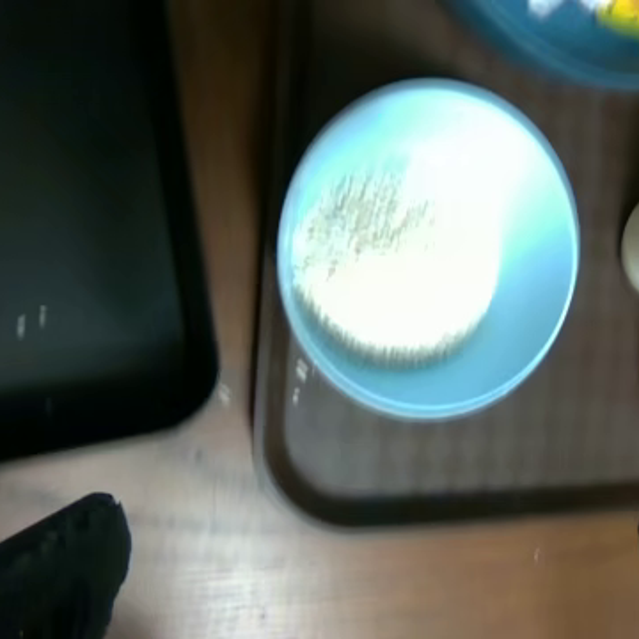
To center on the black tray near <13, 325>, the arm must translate left.
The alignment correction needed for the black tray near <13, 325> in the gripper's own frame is 13.5 centimeters left and 2.2 centimeters down.
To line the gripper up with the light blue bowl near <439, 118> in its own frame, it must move 4.4 centimeters up.
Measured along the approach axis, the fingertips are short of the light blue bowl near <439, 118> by 16.3 centimeters.
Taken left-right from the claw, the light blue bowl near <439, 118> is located 2.2 centimeters right.
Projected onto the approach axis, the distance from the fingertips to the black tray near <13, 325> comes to 11.7 centimeters.
